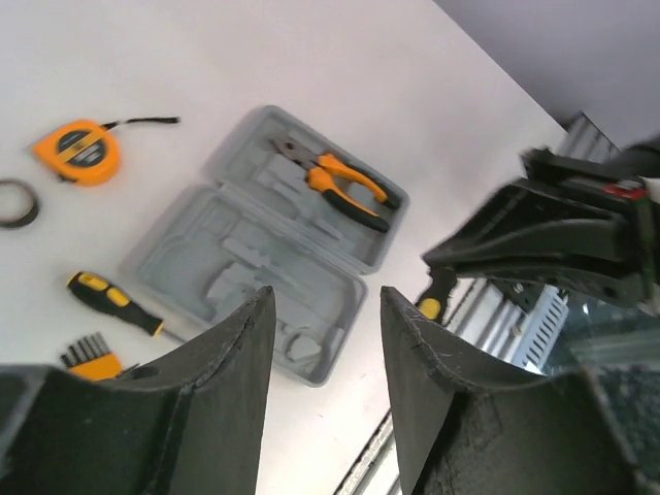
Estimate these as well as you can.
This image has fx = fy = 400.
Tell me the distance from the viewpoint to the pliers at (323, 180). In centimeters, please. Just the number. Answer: 44.2
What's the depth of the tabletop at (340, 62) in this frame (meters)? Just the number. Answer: 0.543
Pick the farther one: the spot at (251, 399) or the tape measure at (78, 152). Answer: tape measure at (78, 152)
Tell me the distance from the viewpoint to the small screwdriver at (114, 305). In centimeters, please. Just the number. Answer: 33.4
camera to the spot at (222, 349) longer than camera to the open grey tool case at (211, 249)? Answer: No.
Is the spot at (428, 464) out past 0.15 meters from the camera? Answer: No.
